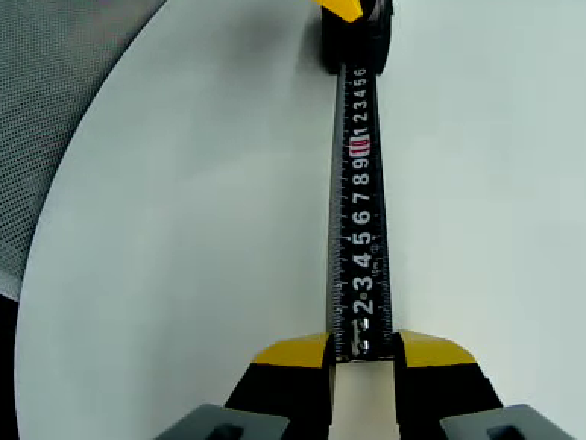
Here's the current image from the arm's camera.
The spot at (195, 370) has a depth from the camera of 5.4 in.
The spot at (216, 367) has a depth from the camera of 5.4 in.
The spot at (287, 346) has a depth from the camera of 3.8 in.
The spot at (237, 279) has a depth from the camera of 6.0 in.
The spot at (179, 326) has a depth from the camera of 5.8 in.
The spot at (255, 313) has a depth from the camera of 5.7 in.
